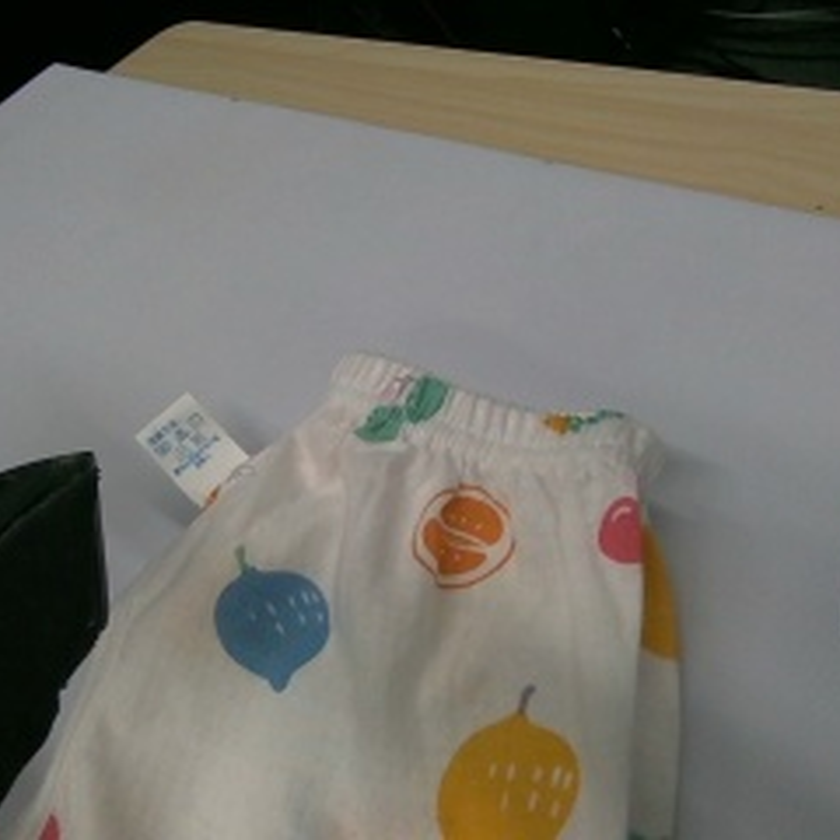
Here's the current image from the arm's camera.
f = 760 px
- Roughly how far is the small label @ <183, 439> from the elastic waistband @ <411, 407> in the actual scene?
- About 7.4 cm
- Of the garment and the small label, which sits deeper in the scene?
- The small label
- I'm about to grab the small label. How wide is it?
- About 2.0 cm
- Along its longest axis, how long is the small label?
- About 2.8 cm
